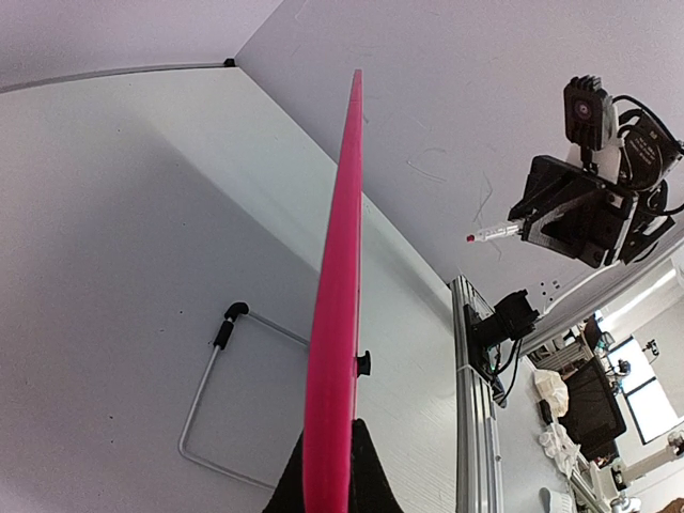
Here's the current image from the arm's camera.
Please state the horizontal and vertical adjustment that aligns the gripper's axis with the white marker. (Unit: millimeters) Number only. Count left and down as positive.
[-117, -5]
